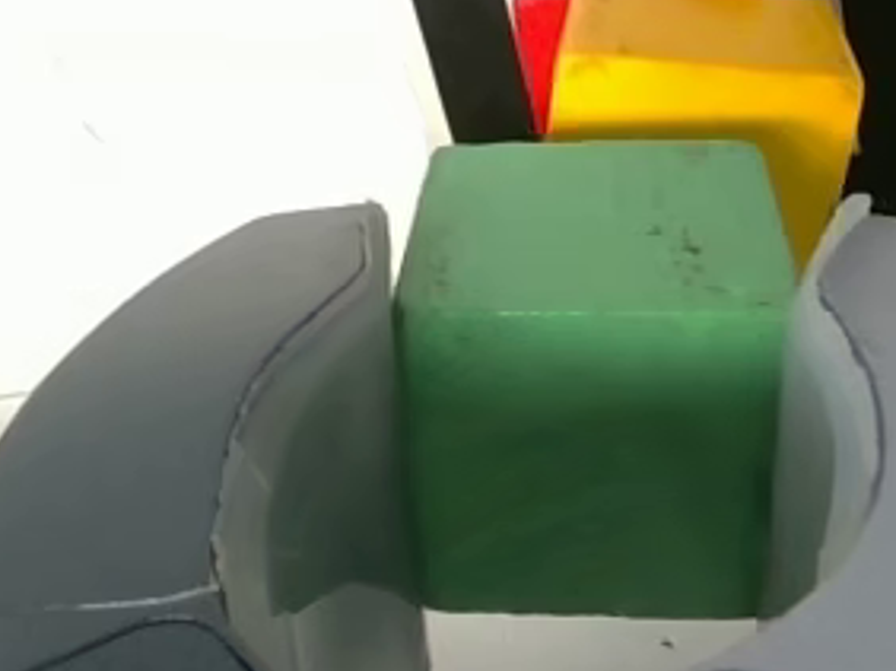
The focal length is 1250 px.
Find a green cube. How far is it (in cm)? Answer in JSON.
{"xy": [592, 287], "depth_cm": 11.7}
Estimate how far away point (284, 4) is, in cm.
25.0
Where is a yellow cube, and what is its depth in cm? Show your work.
Position in the image: (697, 65)
Edge pixels: (553, 88), (854, 139)
Span in pixels = sqrt((854 - 553)**2 + (139 - 88)**2) = 305 px
Physical span ~ 4.0 cm
Distance = focal length * physical span / span in pixels = 1250 * 4.0 / 305 = 16.4 cm
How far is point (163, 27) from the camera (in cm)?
25.7
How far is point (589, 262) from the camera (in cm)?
12.1
